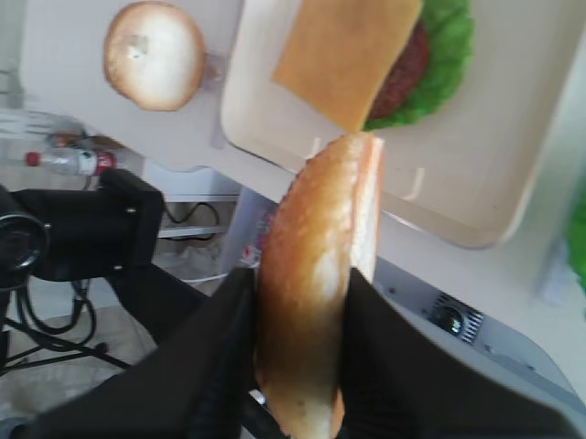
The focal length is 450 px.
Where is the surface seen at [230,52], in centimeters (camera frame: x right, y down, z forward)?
(-6.1, -14.3, 41.9)

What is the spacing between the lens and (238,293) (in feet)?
0.329

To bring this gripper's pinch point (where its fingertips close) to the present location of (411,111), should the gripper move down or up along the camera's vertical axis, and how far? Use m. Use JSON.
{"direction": "up", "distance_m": 0.086}

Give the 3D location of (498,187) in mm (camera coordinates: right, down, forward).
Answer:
(126, -11, 280)

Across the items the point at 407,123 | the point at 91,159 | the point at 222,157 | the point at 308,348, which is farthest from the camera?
the point at 91,159

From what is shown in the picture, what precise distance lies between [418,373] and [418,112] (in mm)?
241

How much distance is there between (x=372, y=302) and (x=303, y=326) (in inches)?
0.77

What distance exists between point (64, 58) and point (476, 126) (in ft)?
1.819

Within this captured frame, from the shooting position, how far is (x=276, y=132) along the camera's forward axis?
1.276 feet

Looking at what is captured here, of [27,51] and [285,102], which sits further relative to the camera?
[27,51]

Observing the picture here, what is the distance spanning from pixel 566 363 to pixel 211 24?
15.59 inches

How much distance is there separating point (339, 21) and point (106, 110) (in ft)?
1.210

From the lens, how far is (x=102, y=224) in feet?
1.588

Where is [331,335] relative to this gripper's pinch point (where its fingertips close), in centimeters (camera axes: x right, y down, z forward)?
(0.9, 0.6, -1.5)

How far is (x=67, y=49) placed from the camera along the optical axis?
60.2 cm

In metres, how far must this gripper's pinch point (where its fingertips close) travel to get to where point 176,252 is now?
1.545

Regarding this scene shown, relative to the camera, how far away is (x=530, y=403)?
0.060 metres

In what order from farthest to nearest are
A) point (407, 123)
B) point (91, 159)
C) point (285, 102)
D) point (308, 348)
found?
point (91, 159) → point (285, 102) → point (407, 123) → point (308, 348)

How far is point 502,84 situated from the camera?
0.278 meters

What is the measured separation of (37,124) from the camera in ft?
4.083

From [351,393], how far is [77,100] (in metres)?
0.607

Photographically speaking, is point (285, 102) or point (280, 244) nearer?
point (280, 244)

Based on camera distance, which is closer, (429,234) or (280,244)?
(280,244)

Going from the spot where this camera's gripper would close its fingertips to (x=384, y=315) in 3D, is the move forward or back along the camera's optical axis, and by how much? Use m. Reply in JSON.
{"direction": "back", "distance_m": 0.032}

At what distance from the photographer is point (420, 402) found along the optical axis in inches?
2.36

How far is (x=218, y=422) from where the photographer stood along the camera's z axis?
69 millimetres

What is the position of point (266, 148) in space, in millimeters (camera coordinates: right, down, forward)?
(-25, -49, 387)
